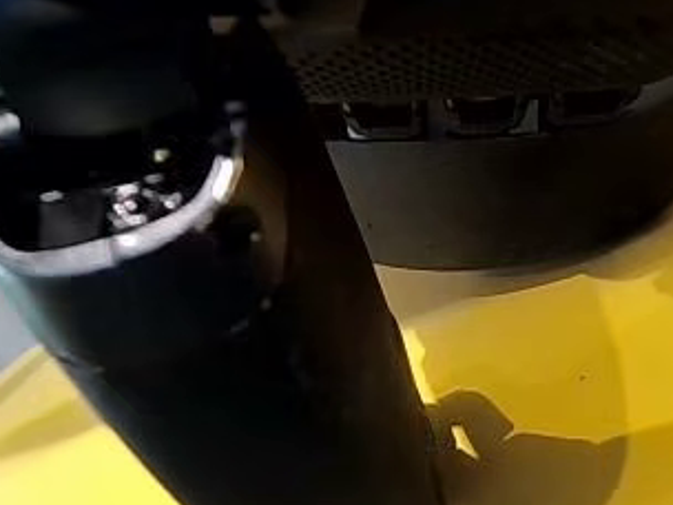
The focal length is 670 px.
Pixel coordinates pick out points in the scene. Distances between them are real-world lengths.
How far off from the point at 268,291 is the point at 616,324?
0.279 feet

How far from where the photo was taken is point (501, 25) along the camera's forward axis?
0.196ft

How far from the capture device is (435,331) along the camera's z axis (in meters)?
0.149

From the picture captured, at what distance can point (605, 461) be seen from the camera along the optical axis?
3.67 inches

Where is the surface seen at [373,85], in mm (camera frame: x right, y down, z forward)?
(4, -17, 73)

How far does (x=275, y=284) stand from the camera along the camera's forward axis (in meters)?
0.055

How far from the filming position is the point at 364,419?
6.4cm

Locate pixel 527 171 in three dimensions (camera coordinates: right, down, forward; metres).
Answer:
(0.038, -0.016, 0.128)

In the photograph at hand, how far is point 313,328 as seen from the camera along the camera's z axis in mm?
58

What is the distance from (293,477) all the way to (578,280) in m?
0.092

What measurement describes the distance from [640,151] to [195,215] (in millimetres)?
105

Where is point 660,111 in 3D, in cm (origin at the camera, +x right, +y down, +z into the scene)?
(6.3, -2.7, 12.6)

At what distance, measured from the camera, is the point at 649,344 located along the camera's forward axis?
0.109 metres

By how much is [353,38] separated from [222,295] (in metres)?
0.026

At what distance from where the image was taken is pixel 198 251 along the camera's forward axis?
5.1cm

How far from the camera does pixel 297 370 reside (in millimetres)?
58

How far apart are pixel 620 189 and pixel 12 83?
0.111 metres
